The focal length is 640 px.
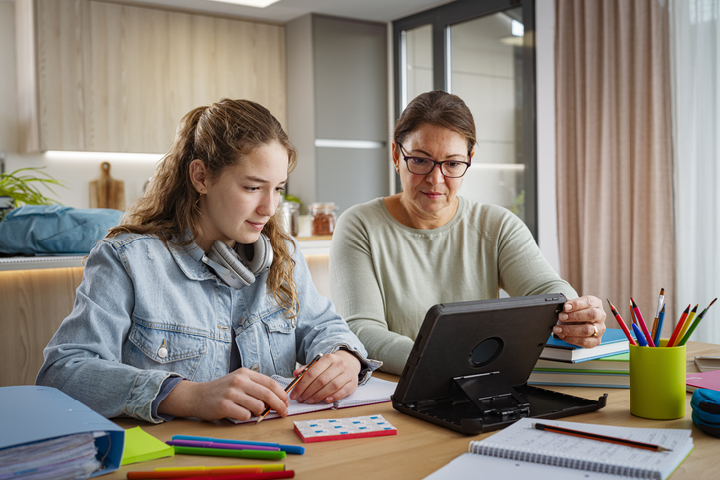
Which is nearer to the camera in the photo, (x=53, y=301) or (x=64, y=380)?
(x=64, y=380)

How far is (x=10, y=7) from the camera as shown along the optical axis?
4.10 meters

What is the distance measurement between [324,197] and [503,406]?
145 inches

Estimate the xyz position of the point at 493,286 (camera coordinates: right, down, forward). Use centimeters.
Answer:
(36, 13, 172)

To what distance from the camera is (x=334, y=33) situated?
4547 mm

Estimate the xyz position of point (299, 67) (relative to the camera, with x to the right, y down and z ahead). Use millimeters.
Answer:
(-427, -1229, 4578)

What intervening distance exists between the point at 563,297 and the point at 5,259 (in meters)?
1.75

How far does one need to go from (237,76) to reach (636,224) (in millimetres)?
2810

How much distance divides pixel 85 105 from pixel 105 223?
7.00ft

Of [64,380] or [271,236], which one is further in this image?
[271,236]

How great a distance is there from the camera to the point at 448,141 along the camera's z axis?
158 centimetres

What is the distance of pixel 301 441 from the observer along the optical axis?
2.93 feet

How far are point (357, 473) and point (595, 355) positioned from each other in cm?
61

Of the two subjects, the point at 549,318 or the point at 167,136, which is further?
the point at 167,136

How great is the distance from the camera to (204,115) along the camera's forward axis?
132cm

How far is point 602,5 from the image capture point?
3250 mm

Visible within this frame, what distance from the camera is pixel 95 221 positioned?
7.08 feet

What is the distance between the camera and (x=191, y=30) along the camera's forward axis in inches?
170

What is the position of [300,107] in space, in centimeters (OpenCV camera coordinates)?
(-42, -95, 461)

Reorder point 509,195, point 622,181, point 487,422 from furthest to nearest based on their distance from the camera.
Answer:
point 509,195 → point 622,181 → point 487,422

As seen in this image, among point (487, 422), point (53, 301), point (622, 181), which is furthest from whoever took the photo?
point (622, 181)

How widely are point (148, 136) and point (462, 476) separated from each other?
387 cm

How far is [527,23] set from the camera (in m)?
3.69
